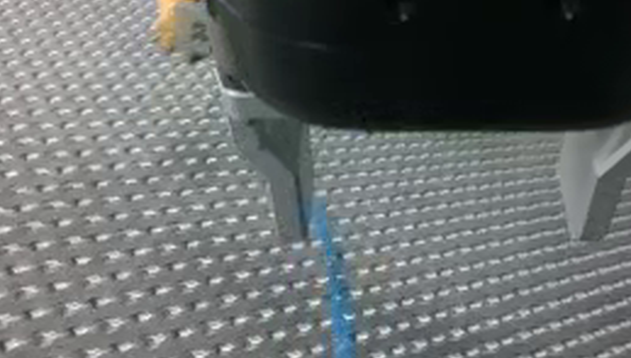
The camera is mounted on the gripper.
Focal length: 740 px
camera depth of the spot at pixel <57, 213>: 39.6 cm
depth order the spot at pixel <28, 64> vs the spot at pixel <142, 261> - farther: the spot at pixel <28, 64>
range the spot at pixel <3, 6> to the spot at pixel <49, 254>: 26.2 cm
the spot at pixel <49, 254> depth: 37.1 cm
the spot at pixel <602, 349> depth estimate: 43.2 cm
the spot at pixel <3, 6> depth from viewpoint: 55.5 cm
d(the spot at pixel <142, 261>, the spot at pixel <602, 349>): 27.0 cm
